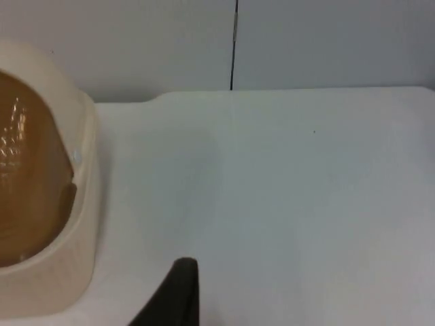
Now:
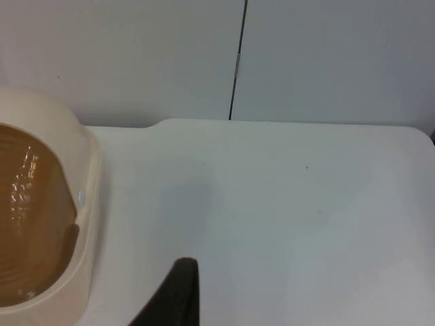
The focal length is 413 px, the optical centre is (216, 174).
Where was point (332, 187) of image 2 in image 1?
[340, 149]
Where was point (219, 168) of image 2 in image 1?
[222, 137]
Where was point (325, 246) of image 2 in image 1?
[337, 206]
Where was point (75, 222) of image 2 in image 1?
[72, 181]
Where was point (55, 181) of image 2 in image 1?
[47, 136]
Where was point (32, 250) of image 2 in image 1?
[27, 208]
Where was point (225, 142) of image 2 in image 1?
[227, 112]
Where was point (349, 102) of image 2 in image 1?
[354, 63]
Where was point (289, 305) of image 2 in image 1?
[303, 266]
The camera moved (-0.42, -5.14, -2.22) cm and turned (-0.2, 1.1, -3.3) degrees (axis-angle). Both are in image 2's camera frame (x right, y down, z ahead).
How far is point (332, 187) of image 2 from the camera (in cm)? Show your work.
In image 1: (340, 149)
Lens distortion: small
With the camera's turn undone = (340, 149) rotated by (0.2, -1.1, 3.3) degrees = (333, 155)
Disparity in y = 155 - 187 = -32 px
Pixels from centre = 155 - 174 = -19 px
Depth = (focal length * move down - pixels from centre * move ahead) / disparity = (413 * (-5.14) - (-19) * (-2.22)) / (-32) = (-2122.82 - 42.18) / (-32) = -2165 / (-32) = 67.7 cm
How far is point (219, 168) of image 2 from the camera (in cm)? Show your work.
In image 1: (222, 137)
Lens distortion: small
With the camera's turn undone = (222, 137) rotated by (0.2, -1.1, 3.3) degrees = (216, 136)
Disparity in y = 136 - 168 = -32 px
Pixels from centre = 136 - 174 = -38 px
Depth = (focal length * move down - pixels from centre * move ahead) / disparity = (413 * (-5.14) - (-38) * (-2.22)) / (-32) = (-2122.82 - 84.36) / (-32) = -2207.18 / (-32) = 69.0 cm
